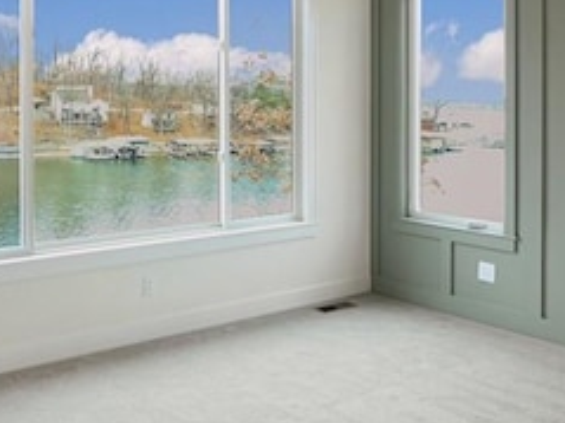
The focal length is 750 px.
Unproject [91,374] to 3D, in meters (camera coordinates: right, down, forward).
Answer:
(-0.95, 0.79, 3.81)

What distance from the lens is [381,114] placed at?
5.26 meters

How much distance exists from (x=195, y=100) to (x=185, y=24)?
47cm

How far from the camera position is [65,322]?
4.02m

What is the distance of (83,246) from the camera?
4143mm

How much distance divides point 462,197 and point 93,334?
2446 millimetres

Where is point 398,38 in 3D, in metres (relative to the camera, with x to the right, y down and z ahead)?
(0.79, -1.19, 5.07)

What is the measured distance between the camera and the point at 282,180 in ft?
16.6

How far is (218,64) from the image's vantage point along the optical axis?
4.64 m

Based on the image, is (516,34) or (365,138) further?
(365,138)

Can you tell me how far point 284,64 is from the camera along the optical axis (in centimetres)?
496

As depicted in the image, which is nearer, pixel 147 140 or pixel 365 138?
pixel 147 140

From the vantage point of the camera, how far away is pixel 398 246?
5.26m

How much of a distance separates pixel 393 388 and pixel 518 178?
1545 mm

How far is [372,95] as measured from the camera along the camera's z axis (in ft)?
17.4

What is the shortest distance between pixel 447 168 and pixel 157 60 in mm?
2035

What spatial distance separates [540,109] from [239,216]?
1922mm

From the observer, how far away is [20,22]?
3752 millimetres

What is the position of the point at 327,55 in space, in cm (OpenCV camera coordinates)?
(30, -107, 502)

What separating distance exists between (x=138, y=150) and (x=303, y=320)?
1.47 m
